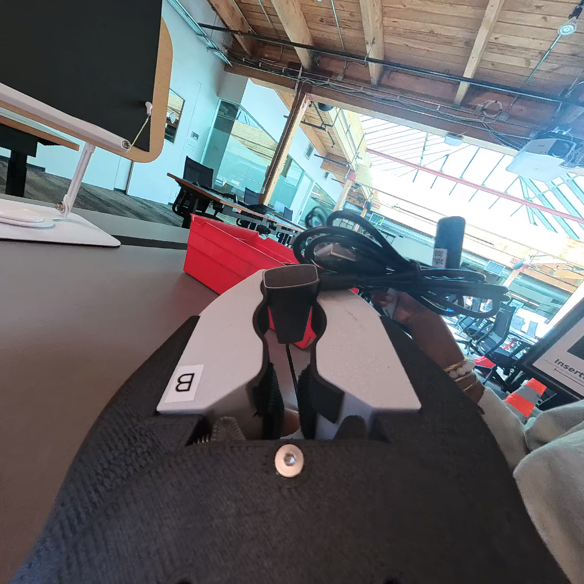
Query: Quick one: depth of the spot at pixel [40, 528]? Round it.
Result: roughly 0.11 m
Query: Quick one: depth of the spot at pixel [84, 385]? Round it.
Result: roughly 0.18 m
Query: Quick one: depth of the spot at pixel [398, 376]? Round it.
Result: roughly 0.07 m
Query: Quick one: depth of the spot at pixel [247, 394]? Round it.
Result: roughly 0.07 m
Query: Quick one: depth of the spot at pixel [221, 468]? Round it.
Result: roughly 0.05 m
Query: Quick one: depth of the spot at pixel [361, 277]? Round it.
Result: roughly 0.11 m
